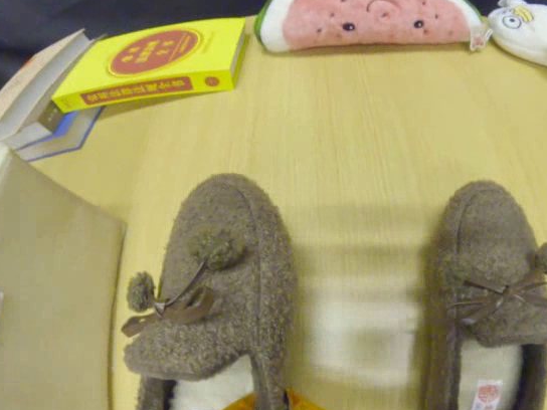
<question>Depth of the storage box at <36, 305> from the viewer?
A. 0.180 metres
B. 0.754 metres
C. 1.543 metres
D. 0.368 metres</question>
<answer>A. 0.180 metres</answer>
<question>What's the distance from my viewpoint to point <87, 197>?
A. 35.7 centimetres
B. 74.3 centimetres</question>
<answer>A. 35.7 centimetres</answer>
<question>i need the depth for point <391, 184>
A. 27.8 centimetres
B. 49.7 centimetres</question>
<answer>A. 27.8 centimetres</answer>
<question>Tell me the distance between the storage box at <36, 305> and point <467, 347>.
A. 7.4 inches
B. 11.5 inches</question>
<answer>B. 11.5 inches</answer>
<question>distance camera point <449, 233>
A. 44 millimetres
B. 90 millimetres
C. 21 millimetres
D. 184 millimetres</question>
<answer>D. 184 millimetres</answer>
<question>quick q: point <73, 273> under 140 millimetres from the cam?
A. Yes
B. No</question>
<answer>B. No</answer>
